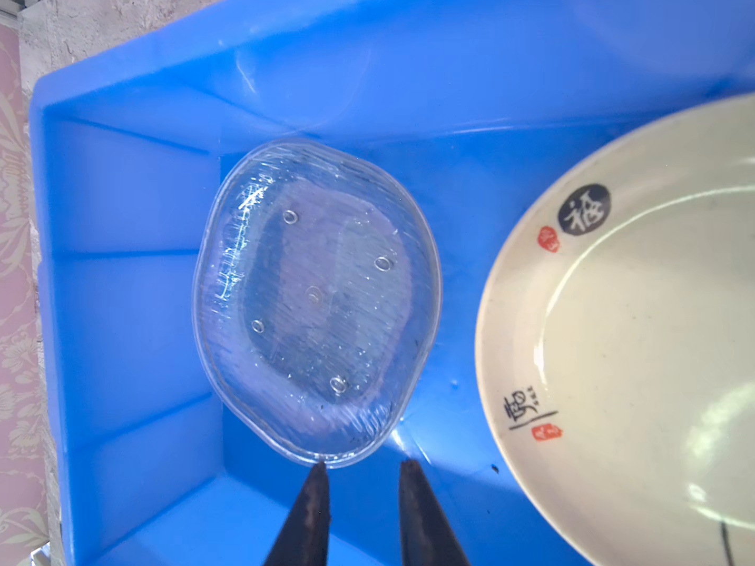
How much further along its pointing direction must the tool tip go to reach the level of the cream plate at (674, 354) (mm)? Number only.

34

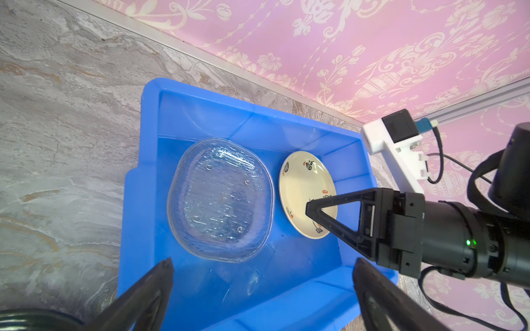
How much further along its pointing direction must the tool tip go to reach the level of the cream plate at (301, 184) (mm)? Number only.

240

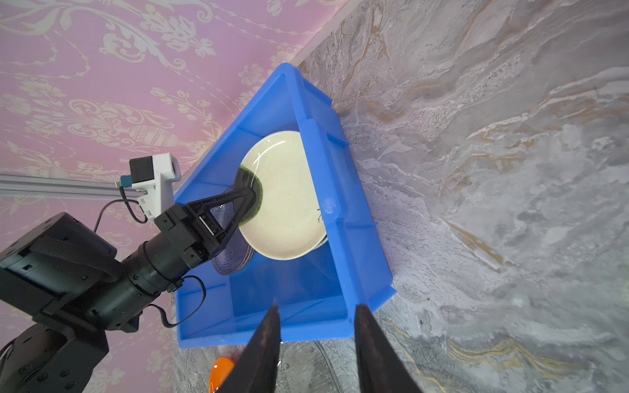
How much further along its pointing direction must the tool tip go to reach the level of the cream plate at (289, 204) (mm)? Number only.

200

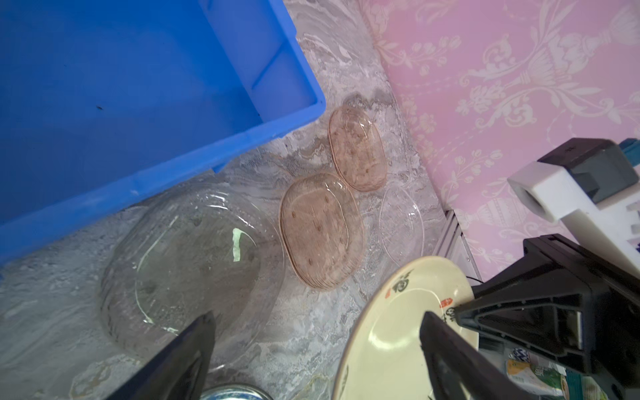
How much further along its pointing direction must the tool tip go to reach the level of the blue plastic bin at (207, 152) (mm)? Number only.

85

